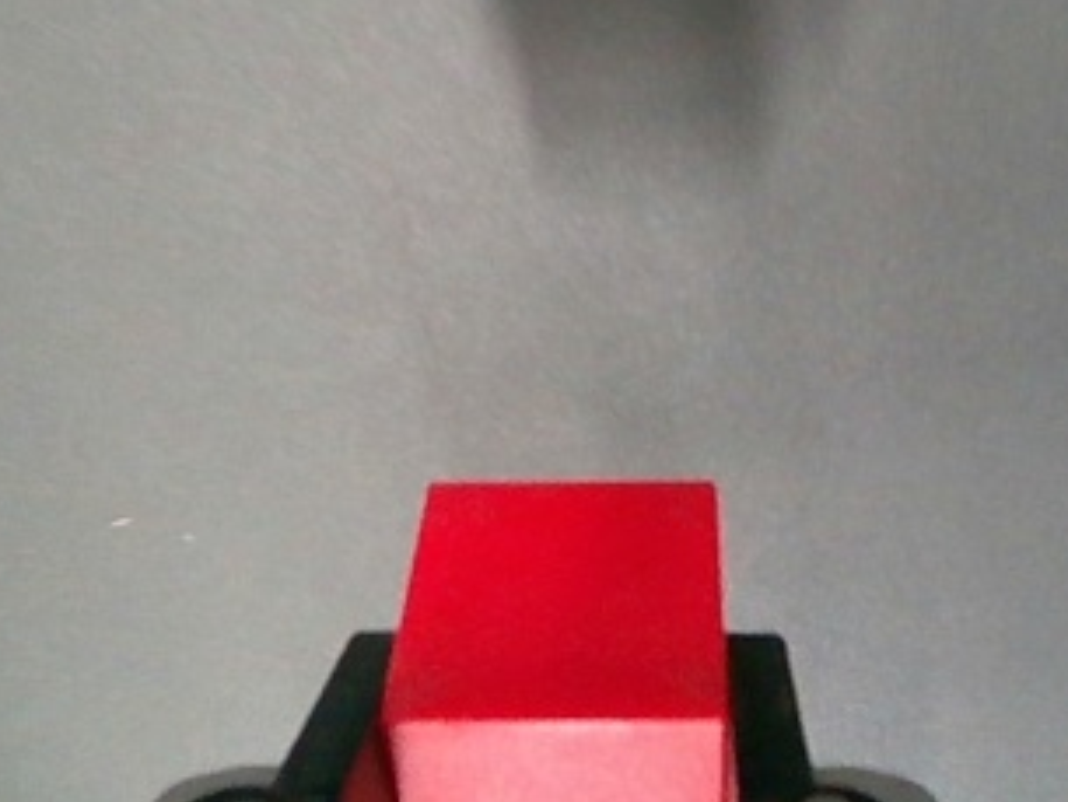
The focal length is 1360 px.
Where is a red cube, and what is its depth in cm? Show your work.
Pixel: (558, 712)
Edges: (386, 700), (726, 700)
Apparent size = 726 - 386 = 340 px
True size ≈ 3.5 cm
Distance from the camera = focal length · true size / apparent size = 1360 · 3.5 / 340 = 14.0 cm
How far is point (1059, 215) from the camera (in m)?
0.22
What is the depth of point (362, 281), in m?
0.22
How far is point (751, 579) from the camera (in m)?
0.27
